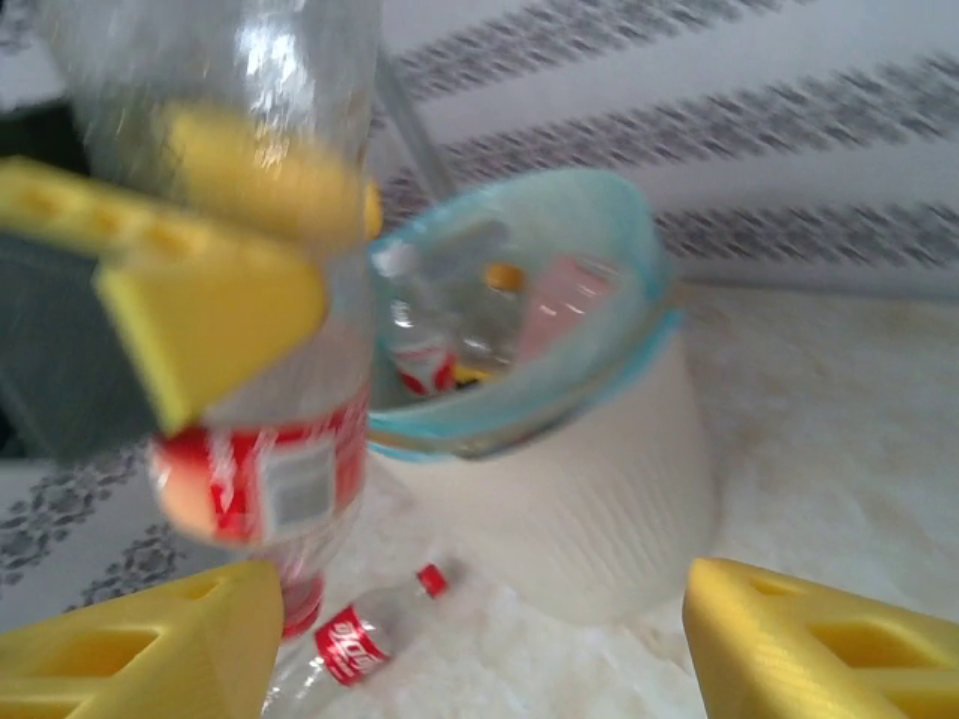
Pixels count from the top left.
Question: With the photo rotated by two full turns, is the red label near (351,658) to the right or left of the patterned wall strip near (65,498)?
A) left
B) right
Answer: B

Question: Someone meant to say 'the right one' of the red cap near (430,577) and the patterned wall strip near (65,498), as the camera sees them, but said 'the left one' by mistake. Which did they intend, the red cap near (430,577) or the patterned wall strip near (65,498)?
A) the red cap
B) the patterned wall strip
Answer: A

